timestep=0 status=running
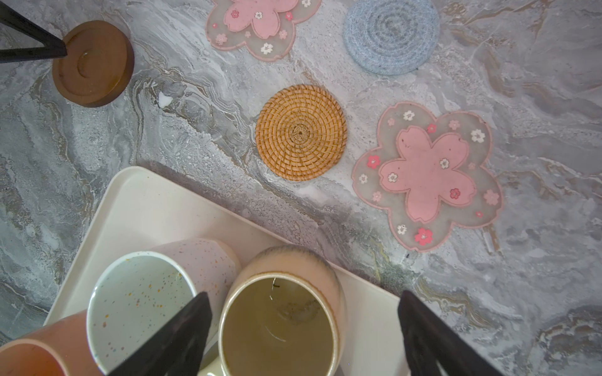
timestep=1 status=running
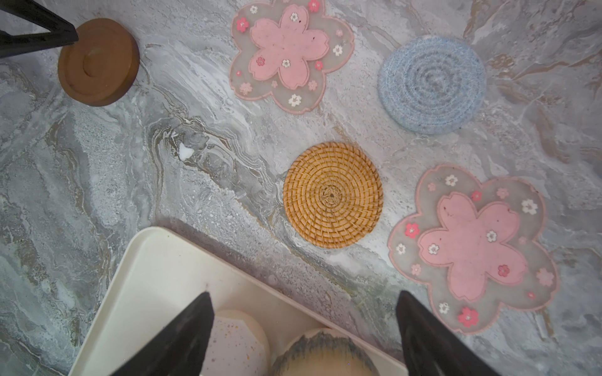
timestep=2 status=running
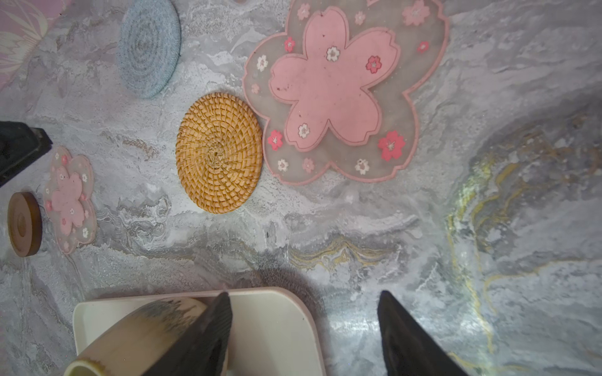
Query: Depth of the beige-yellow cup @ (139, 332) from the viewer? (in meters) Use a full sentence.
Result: The distance from the camera to the beige-yellow cup @ (139, 332) is 0.152 m.
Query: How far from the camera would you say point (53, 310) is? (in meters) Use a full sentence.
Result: The camera sees point (53, 310) at a depth of 0.360 m.
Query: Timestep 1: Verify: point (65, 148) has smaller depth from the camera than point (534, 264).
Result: No
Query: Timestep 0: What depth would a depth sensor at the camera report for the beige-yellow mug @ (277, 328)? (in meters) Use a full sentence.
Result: The beige-yellow mug @ (277, 328) is at a depth of 0.201 m.
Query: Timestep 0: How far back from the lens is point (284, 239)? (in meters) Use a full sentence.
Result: The estimated depth of point (284, 239) from the camera is 0.226 m.
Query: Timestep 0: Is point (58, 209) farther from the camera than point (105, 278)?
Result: Yes
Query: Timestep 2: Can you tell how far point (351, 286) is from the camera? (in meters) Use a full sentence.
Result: Point (351, 286) appears at a camera distance of 0.161 m.
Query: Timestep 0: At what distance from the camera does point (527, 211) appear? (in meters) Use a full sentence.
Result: Point (527, 211) is at a depth of 0.219 m.
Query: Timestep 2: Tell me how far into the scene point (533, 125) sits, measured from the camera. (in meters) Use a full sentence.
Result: Point (533, 125) sits 0.118 m from the camera.
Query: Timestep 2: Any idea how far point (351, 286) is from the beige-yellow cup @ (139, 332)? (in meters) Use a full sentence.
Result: distance from point (351, 286) to the beige-yellow cup @ (139, 332) is roughly 0.157 m
